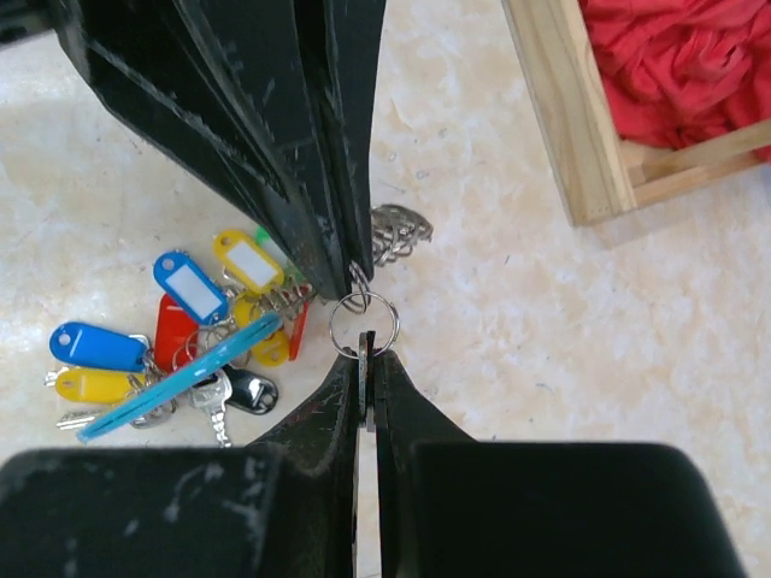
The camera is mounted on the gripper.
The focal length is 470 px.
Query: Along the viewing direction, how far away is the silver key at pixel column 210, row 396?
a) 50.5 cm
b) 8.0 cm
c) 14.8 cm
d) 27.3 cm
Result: d
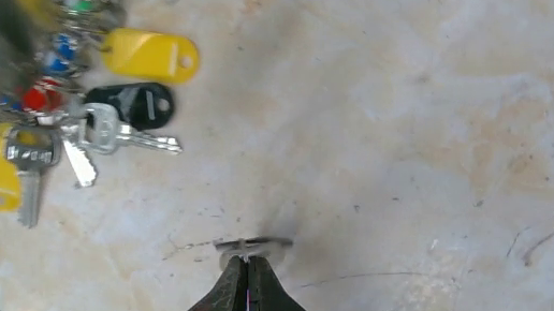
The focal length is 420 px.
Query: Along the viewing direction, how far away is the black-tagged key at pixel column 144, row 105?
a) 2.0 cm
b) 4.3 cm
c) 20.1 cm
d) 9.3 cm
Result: c
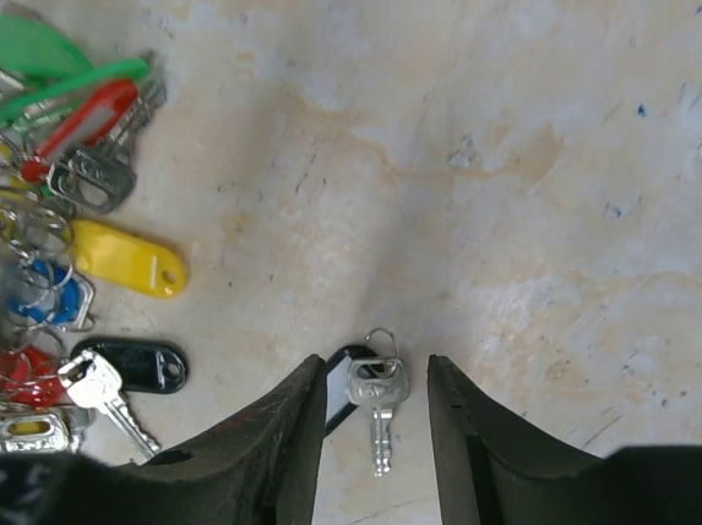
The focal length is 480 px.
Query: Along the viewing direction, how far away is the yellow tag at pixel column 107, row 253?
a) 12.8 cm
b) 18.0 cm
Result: b
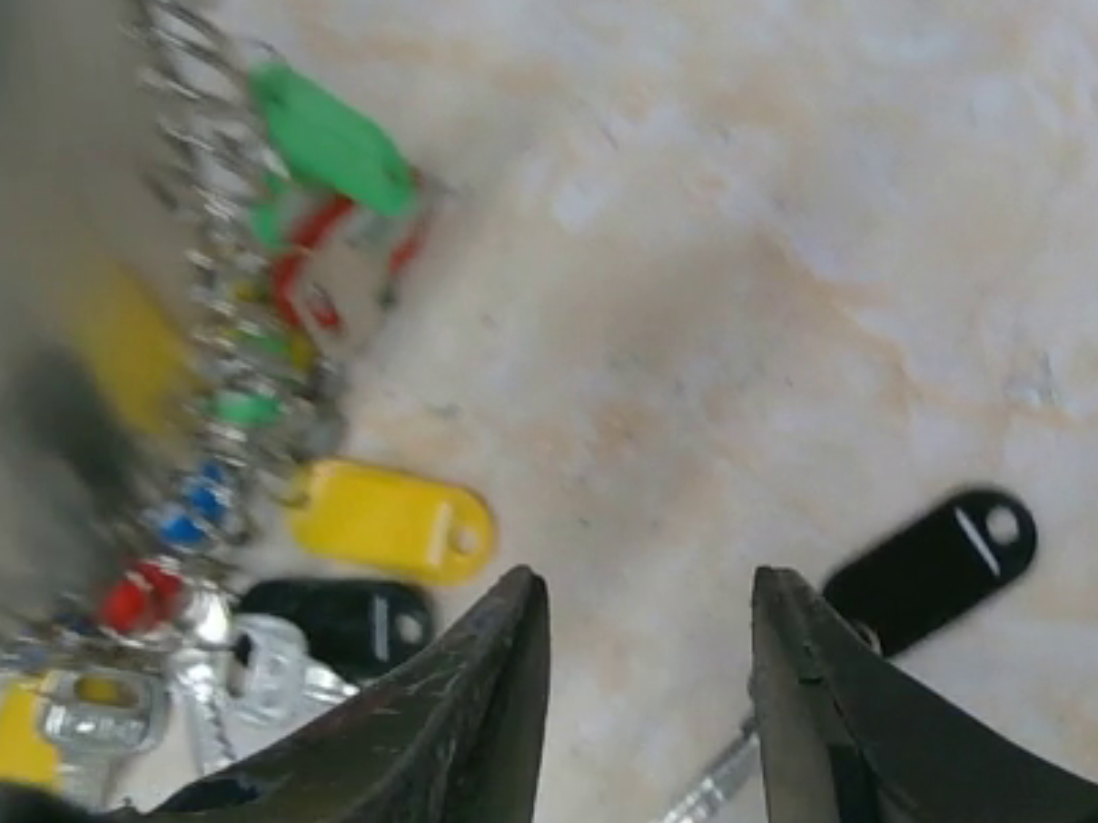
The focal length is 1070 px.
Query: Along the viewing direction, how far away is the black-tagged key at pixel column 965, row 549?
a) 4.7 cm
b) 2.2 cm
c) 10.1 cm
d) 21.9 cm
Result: d
